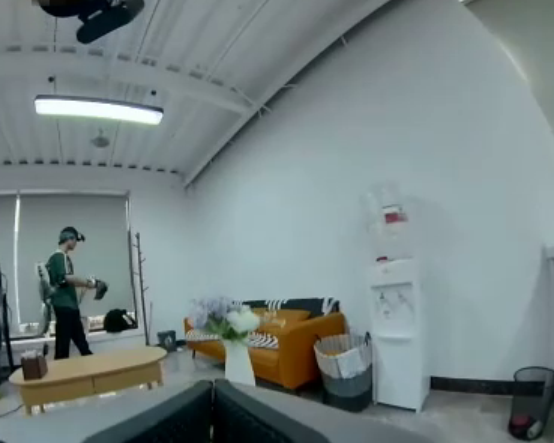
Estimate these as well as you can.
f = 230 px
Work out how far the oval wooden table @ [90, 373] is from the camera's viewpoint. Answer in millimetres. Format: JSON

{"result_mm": 739}

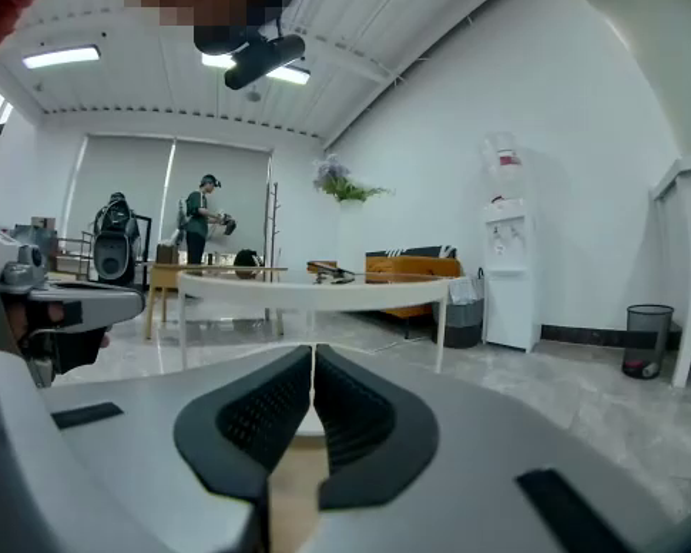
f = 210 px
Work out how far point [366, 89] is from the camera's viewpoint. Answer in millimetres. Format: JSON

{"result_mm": 2330}

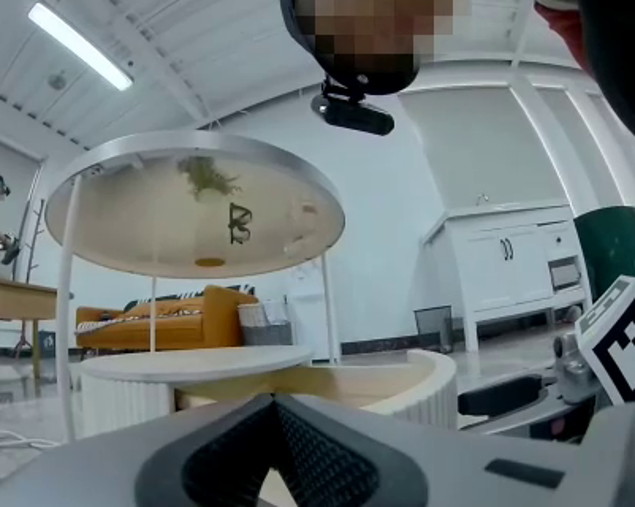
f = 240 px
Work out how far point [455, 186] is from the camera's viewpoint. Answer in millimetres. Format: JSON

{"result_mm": 2136}

